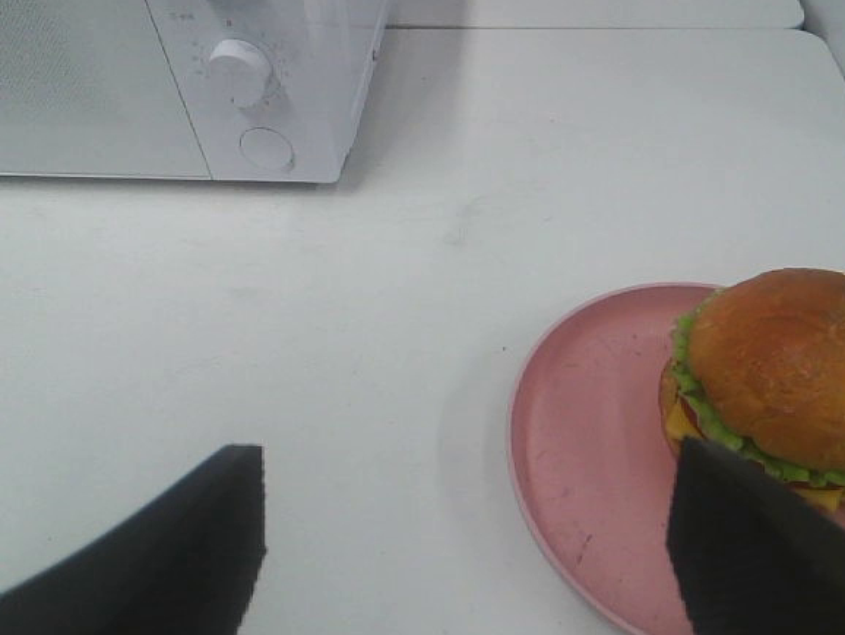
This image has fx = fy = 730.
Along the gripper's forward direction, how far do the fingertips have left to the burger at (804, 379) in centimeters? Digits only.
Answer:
17.6
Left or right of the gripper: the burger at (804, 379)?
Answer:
right
